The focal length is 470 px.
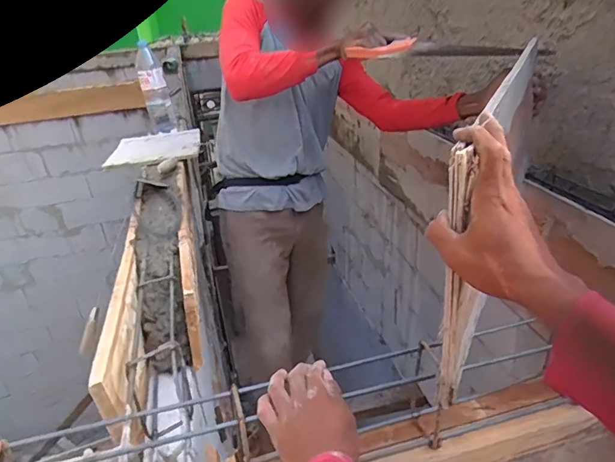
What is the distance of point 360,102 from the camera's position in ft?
4.453

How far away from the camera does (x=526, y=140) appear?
1171mm

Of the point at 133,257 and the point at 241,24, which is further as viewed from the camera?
the point at 241,24

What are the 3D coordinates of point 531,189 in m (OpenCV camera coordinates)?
(0.515, -0.095, 1.076)

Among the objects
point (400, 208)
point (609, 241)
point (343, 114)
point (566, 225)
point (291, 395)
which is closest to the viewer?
point (291, 395)

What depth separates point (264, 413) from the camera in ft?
1.817

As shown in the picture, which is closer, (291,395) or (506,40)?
(291,395)

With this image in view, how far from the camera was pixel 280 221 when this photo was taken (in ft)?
4.536

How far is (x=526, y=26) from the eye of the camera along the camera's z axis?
1205mm

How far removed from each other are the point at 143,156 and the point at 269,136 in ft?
1.469

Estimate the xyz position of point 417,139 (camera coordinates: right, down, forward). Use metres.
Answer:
(0.380, -0.317, 1.614)

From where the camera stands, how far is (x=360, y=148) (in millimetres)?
2238

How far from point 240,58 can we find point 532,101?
2.231 ft

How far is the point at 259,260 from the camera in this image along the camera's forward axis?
1.370 m

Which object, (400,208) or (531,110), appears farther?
(400,208)

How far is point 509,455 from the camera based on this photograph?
68.7 cm

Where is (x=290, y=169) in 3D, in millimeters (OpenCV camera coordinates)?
(-50, -178, 1349)

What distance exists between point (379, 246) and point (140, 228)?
1.410 metres

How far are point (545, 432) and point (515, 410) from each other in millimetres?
48

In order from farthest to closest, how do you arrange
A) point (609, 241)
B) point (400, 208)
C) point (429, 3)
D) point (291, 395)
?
point (400, 208) > point (429, 3) > point (609, 241) > point (291, 395)

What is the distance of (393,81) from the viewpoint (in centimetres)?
208.4

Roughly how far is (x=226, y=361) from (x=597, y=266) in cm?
193.3

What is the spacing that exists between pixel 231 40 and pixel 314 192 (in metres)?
0.496
